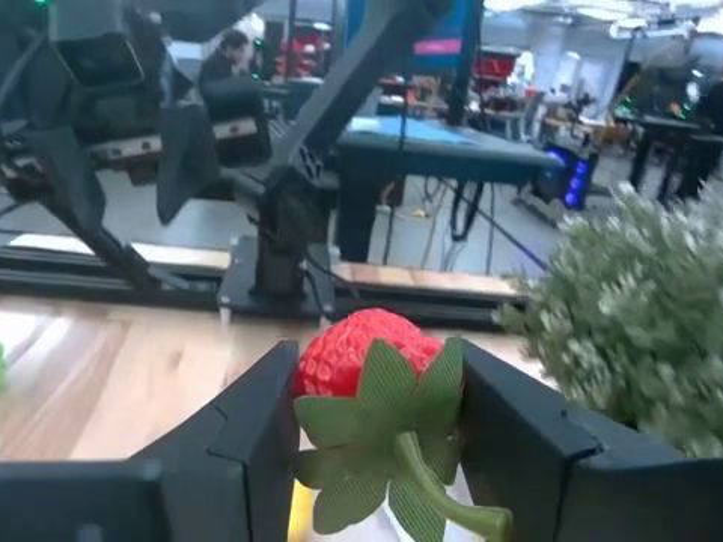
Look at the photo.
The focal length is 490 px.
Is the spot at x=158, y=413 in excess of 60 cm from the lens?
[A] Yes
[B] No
[B]
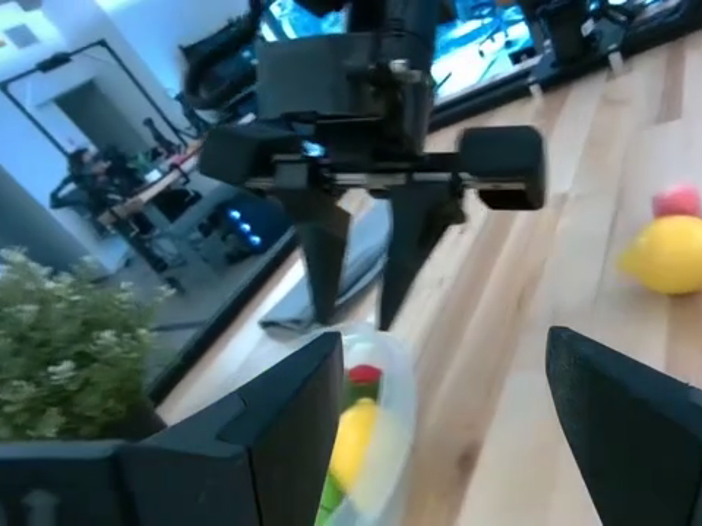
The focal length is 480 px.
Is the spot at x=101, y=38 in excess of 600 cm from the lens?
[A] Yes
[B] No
[B]
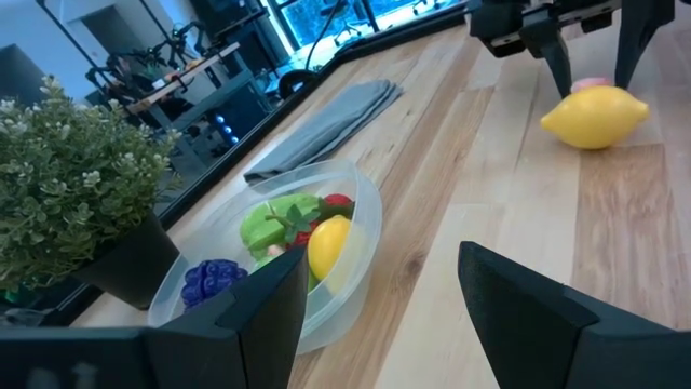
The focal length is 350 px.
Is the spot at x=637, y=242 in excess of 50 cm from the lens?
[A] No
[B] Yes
[A]
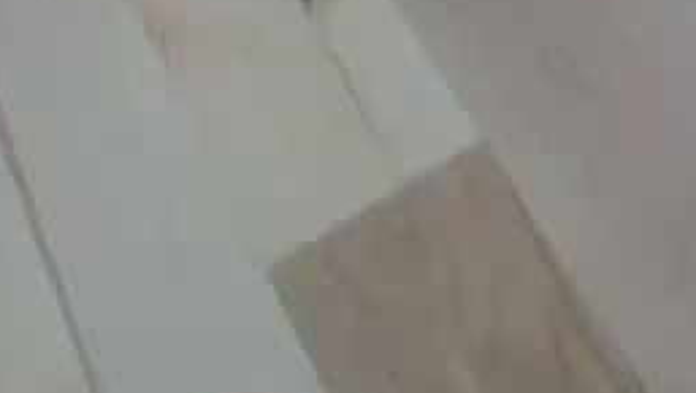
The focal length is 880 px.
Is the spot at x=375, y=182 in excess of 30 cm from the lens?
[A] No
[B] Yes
[A]
